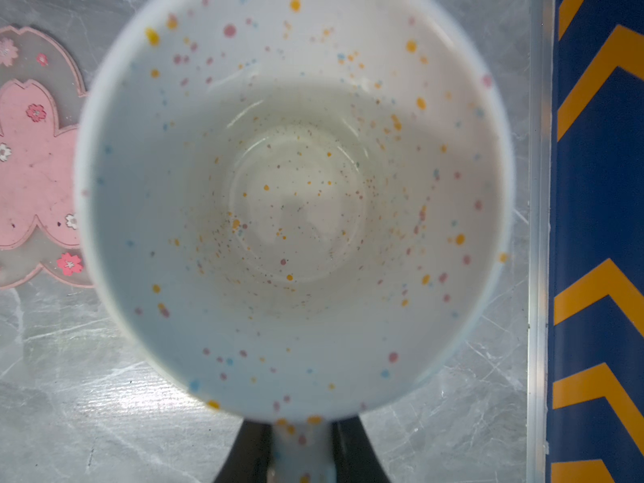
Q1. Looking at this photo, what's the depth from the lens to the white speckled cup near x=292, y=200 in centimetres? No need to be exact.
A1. 15

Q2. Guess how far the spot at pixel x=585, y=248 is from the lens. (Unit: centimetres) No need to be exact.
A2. 26

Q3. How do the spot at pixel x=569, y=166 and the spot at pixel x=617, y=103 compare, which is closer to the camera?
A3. spot at pixel x=617, y=103

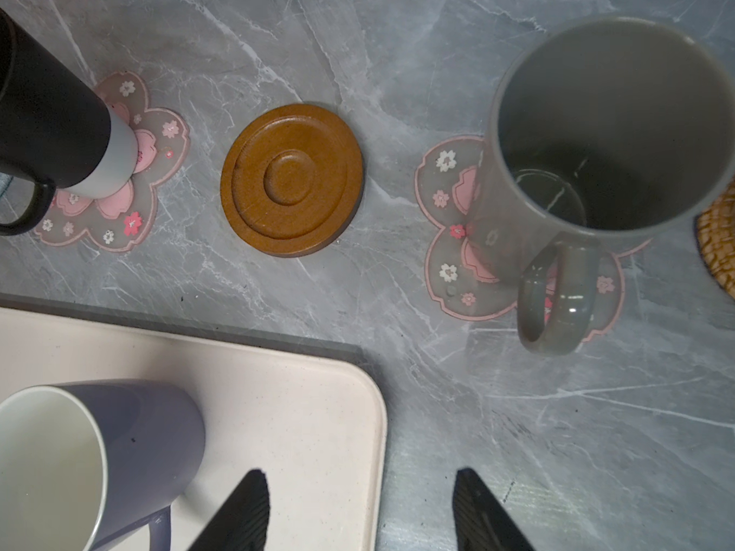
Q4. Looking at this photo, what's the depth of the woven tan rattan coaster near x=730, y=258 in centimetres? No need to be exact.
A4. 22

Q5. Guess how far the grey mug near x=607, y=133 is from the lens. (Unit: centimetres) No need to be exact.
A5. 18

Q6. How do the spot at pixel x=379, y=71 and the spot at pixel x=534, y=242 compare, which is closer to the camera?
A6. spot at pixel x=534, y=242

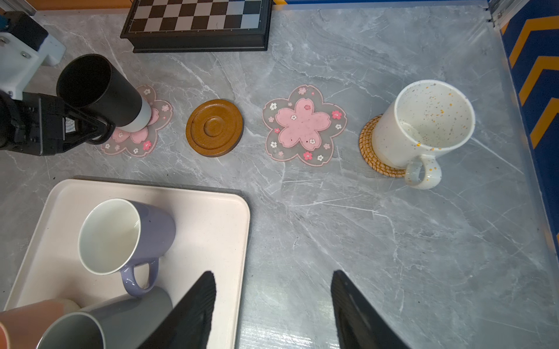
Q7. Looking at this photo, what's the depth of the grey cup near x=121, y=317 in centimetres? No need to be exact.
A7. 22

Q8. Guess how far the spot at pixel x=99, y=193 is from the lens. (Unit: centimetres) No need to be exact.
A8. 36

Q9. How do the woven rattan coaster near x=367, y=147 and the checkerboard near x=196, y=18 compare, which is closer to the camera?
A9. woven rattan coaster

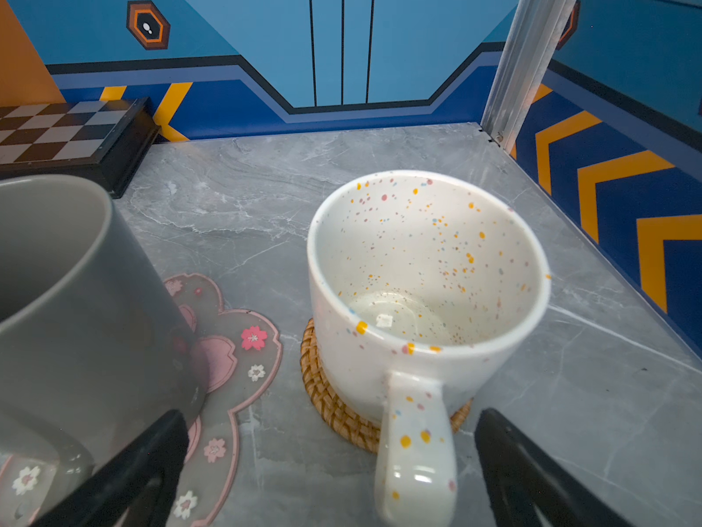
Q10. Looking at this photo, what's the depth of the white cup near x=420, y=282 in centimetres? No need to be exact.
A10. 19

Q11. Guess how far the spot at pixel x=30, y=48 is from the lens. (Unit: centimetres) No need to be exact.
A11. 31

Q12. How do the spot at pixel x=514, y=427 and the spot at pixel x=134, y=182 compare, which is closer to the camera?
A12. spot at pixel x=514, y=427

